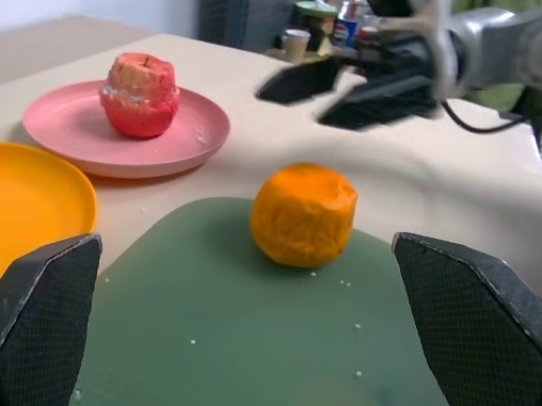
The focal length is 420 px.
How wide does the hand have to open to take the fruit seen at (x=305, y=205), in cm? 6.1 centimetres
